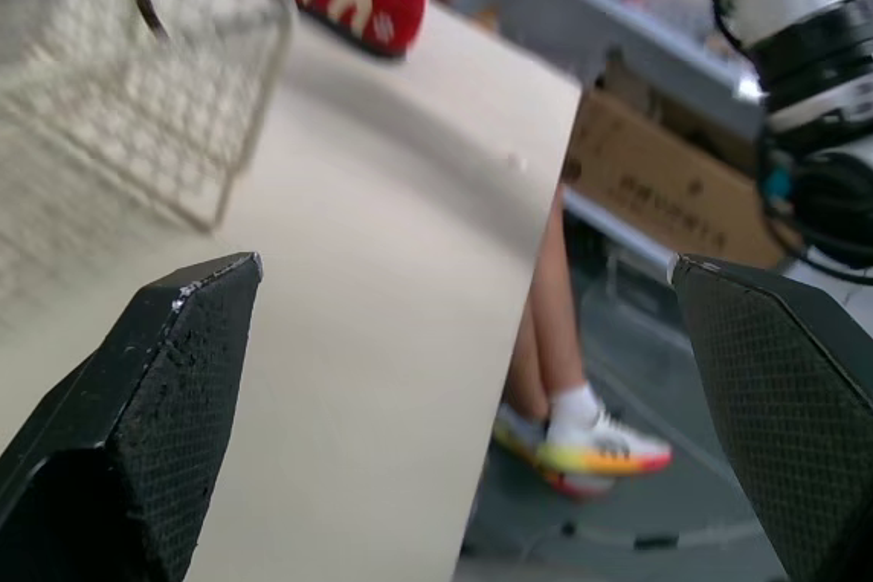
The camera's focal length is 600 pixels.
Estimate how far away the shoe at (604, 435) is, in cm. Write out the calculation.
Physical size ≈ 10.8 cm
Edges: (604, 411), (604, 475)
Size in the image = 475 - 411 = 64 px
Distance = focal length * physical size / size in the image = 600 * 10.8 / 64 = 101.2 cm
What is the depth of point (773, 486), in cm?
7.4
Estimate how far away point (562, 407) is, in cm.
105.0
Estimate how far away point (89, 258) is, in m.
0.24
